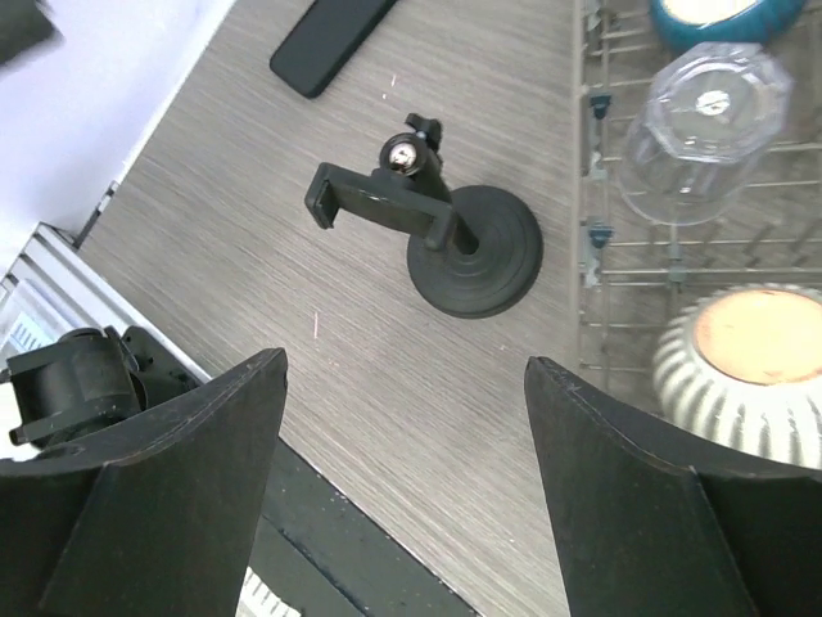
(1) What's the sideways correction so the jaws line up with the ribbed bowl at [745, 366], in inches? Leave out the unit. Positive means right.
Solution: 6.1
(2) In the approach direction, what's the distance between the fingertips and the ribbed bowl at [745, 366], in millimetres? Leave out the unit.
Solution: 44
